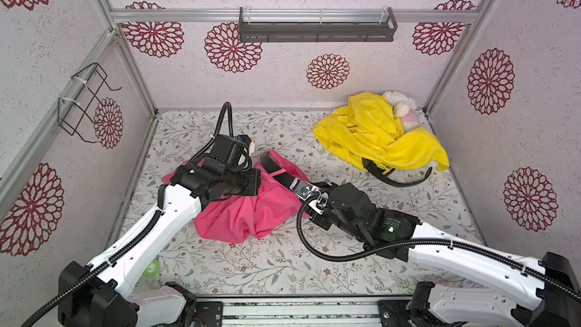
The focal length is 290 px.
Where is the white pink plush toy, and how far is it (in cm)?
(404, 106), 102.5 cm
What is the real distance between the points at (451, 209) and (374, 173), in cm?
26.2
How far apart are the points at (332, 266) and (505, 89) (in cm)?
73.5
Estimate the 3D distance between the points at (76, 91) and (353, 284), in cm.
90.8
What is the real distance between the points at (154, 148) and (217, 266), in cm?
52.2
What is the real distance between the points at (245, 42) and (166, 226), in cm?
75.1
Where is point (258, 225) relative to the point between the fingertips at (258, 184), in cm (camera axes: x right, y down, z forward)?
-0.1, 12.1, 3.4
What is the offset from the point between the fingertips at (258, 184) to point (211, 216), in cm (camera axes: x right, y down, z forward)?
-14.1, 10.2, 5.8
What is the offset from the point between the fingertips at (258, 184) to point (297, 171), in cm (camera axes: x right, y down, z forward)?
11.9, -1.4, 17.0
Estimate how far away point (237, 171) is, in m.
0.666
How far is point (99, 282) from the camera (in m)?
0.410
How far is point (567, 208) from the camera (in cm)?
69.0
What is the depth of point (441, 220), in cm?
93.1
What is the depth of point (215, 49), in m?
1.061
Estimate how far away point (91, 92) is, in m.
0.814
